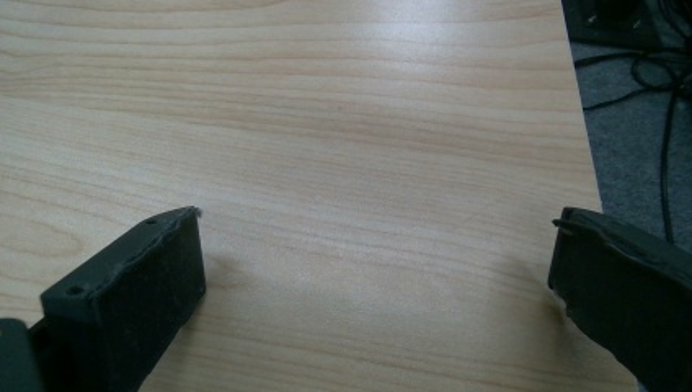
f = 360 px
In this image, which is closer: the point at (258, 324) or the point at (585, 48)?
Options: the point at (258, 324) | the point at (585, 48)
the point at (258, 324)
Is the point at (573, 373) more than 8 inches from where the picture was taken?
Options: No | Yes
No
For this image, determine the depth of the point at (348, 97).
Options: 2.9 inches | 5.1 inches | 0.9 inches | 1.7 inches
5.1 inches
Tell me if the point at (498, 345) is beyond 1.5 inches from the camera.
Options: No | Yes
Yes
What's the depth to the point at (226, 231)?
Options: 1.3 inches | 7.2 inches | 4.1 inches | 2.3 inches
4.1 inches
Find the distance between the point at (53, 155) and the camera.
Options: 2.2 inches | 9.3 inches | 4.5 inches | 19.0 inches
4.5 inches
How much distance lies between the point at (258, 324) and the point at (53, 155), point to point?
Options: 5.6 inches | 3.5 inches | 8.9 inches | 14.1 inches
3.5 inches
